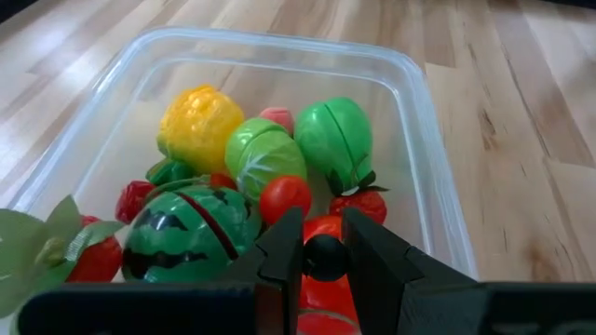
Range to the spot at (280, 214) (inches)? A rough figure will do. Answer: Around 5 inches.
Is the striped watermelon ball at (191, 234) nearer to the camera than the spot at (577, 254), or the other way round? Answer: The striped watermelon ball at (191, 234).
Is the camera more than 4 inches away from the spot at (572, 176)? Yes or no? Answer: Yes.
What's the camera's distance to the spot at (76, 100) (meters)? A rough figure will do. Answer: Around 0.23 meters.
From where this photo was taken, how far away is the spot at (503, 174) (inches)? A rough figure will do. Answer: Around 9 inches.
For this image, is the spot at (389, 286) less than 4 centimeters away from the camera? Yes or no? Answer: No.
